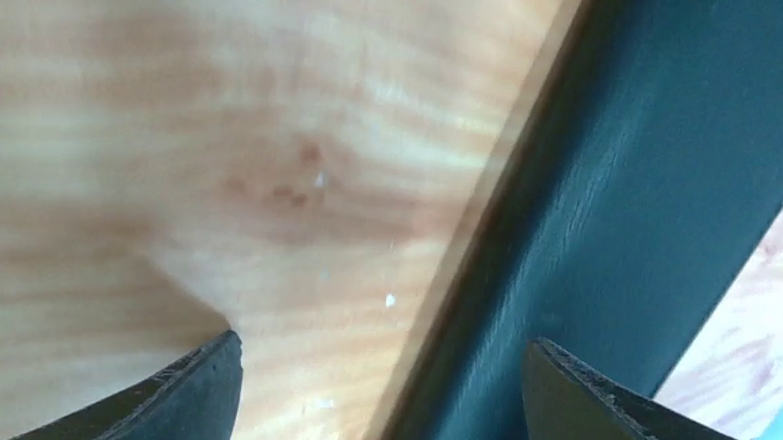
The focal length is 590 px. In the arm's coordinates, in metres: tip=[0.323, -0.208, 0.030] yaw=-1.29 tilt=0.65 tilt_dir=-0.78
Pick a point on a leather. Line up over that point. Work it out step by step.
Leather: at (718, 64)
Going straight down, the gripper lands at: (334, 304)
Offset right in the image: about 0.128 m
Offset up in the image: about 0.055 m
Image right, in the arm's axes = (cos(yaw), sin(yaw)) = (cos(-1.29), sin(-1.29)) = (0.277, -0.961)
Image up, in the arm's axes = (-sin(yaw), cos(yaw)) = (0.961, 0.277)
Move = offset right * image right + offset up * image up = 0.128 * (0.277, -0.961) + 0.055 * (0.961, 0.277) = (0.088, -0.108) m
Target = tip + move = (0.323, -0.208) + (0.088, -0.108) = (0.411, -0.316) m
Distance to move = sqrt(0.088^2 + (-0.108)^2) = 0.139 m
Lined up before the move (within 0.02 m)? 0.139 >= 0.02, so no
